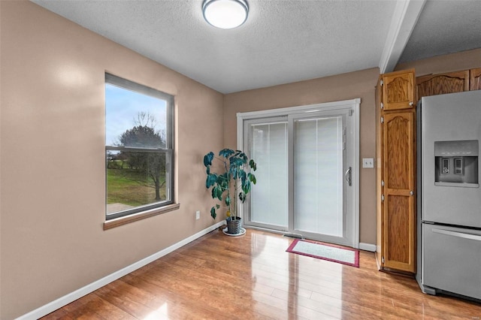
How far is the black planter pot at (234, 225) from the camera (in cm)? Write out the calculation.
Edges: (233, 216), (233, 234)
Physical size ≈ 29.8 cm
Size in the image = 234 - 216 = 18 px
Focal length ≈ 220 px
Depth = focal length * physical size / size in the image = 220 * 29.8 / 18 = 364.2 cm
